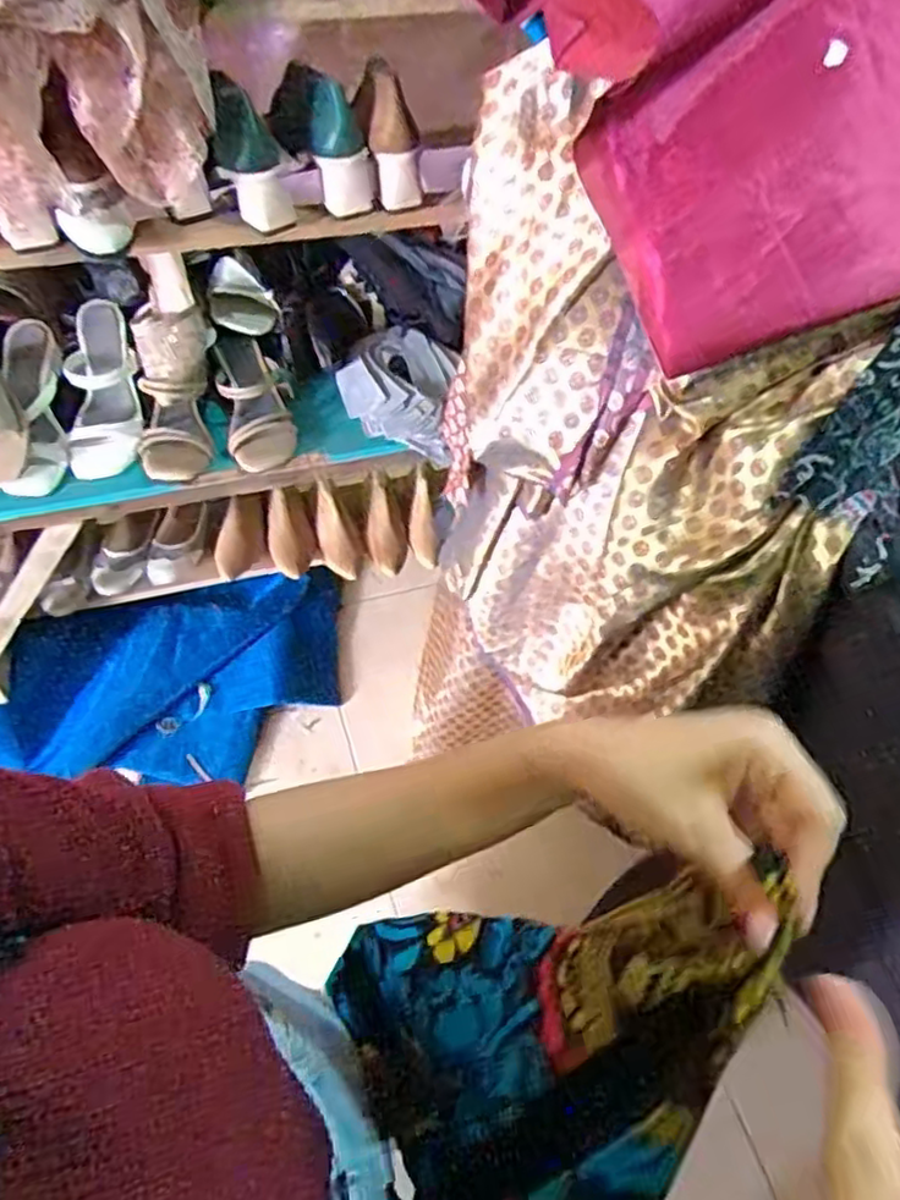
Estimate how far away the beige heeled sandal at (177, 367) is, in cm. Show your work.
Opposite edges: (172, 253), (171, 483)
Actual span ~ 28.9 cm
Span in pixels = sqrt((172 - 171)**2 + (483 - 253)**2) = 230 px
Focal length ~ 790 px
Distance = focal length * actual span / span in pixels = 790 * 28.9 / 230 = 99.3 cm
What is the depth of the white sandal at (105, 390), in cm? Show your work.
Opposite edges: (98, 298), (108, 478)
Actual span ~ 22.6 cm
Span in pixels = sqrt((108 - 98)**2 + (478 - 298)**2) = 180 px
Distance = focal length * actual span / span in pixels = 790 * 22.6 / 180 = 99.2 cm
